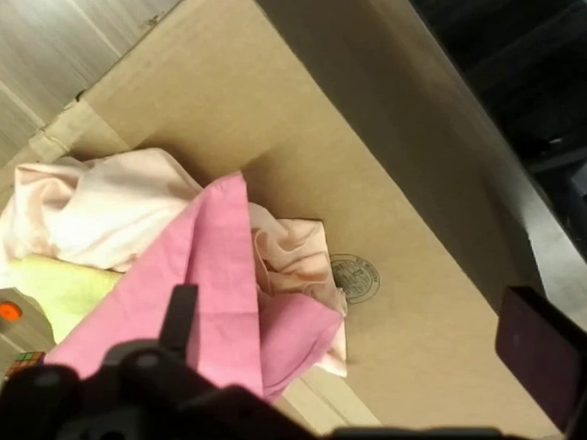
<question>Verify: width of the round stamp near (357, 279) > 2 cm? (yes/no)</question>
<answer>yes</answer>
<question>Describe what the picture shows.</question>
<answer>A wrist or gripper camera looks down at pink, peach and yellow cloths lying against brown cardboard with a round printed mark, with a small orange object and part of a colorful cube at the left edge and dark gripper parts along the bottom.</answer>
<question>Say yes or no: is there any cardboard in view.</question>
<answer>Yes, there is cardboard in view.</answer>
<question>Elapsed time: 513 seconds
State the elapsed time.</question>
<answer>513 seconds</answer>
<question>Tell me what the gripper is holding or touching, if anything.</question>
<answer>The gripper seems to be at the pink cloth, but it isn't clear whether it is holding it.</answer>
